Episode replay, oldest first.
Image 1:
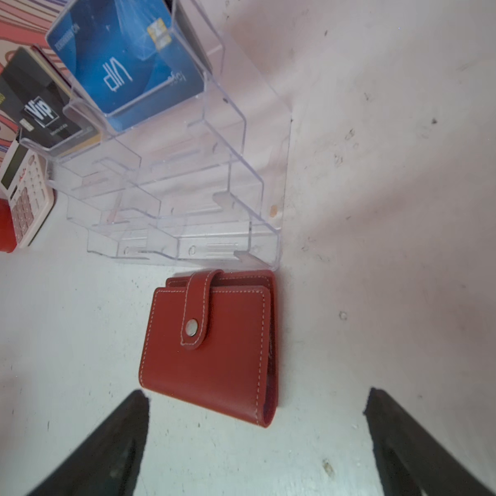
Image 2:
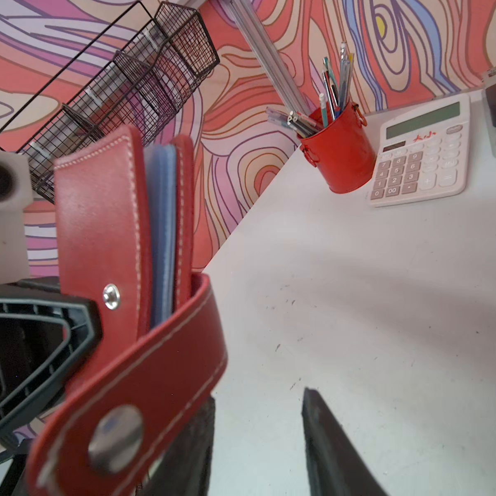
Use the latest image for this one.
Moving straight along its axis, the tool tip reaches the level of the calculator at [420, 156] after 0.328 metres.
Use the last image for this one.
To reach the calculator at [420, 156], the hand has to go right.
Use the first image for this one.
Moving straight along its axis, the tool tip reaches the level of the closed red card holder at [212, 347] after 0.067 metres.
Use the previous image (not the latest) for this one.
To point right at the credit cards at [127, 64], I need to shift 0.064 metres to the left and 0.102 metres up.
